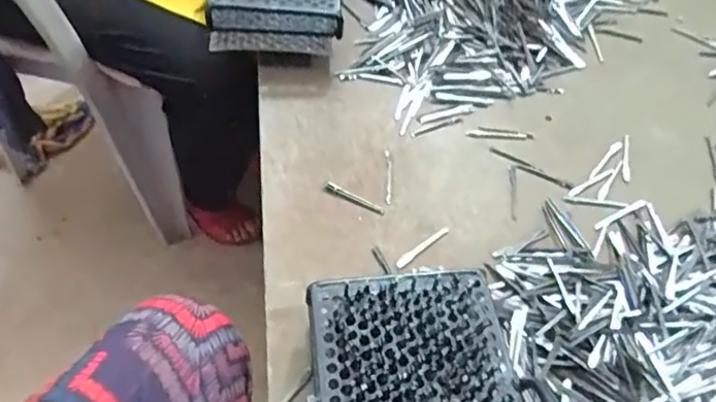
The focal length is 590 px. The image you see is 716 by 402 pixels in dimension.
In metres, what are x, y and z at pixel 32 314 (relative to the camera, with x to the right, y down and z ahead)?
(-0.581, 0.204, 1.050)

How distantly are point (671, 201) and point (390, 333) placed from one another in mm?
373

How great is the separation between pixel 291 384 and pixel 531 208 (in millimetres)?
303

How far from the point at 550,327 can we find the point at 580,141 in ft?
0.828

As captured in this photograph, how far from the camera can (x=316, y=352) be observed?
1.437ft

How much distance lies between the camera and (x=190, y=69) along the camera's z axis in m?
0.786

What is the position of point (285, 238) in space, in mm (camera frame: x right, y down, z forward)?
(-69, 36, 558)

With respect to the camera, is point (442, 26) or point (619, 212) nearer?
point (619, 212)

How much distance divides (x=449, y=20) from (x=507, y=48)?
8.2cm

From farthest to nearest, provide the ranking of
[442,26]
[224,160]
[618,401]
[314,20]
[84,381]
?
[224,160] > [442,26] > [314,20] > [618,401] > [84,381]

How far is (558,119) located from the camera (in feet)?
2.268

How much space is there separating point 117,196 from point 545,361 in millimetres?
945

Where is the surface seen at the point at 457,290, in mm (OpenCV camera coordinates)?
(79, 70, 464)

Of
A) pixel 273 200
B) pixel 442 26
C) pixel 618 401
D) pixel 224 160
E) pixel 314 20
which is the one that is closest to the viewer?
pixel 618 401

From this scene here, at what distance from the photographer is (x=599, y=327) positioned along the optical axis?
51.8cm

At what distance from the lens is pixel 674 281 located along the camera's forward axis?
0.551m

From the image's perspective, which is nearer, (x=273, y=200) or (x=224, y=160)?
(x=273, y=200)

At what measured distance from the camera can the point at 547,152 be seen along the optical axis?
661 mm

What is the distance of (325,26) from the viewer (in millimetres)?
660

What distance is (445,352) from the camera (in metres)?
0.433

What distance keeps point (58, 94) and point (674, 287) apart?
124.4 centimetres

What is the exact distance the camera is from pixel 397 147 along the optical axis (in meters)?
0.641

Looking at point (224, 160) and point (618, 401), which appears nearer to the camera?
point (618, 401)
